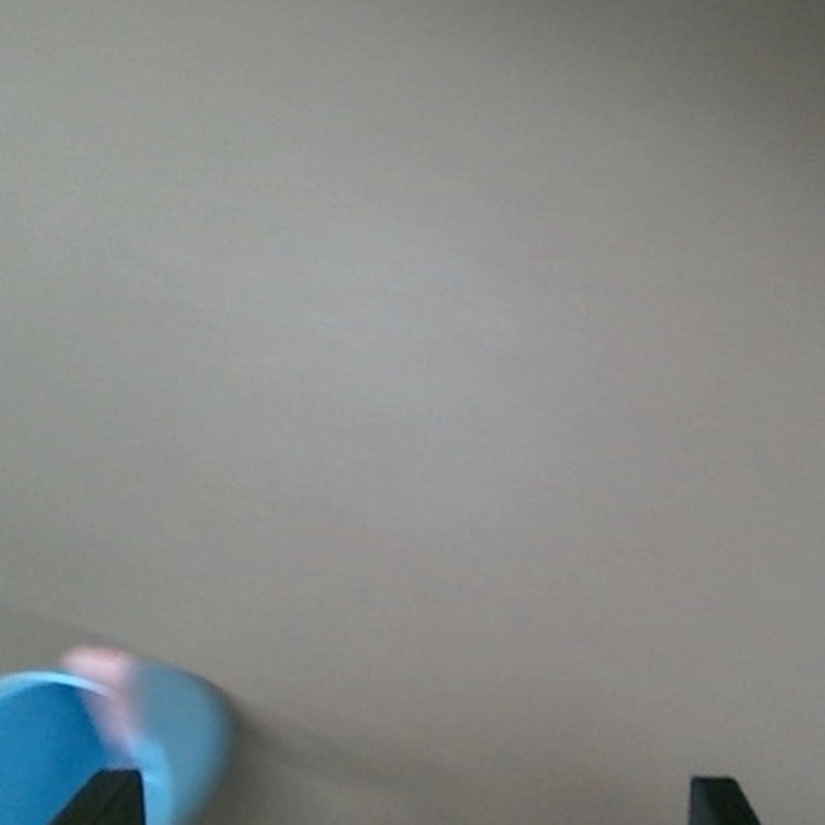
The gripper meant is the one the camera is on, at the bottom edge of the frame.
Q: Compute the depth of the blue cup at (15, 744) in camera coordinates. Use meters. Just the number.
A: 0.349
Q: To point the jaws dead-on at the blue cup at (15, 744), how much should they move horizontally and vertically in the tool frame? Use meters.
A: left 0.166, then down 0.069
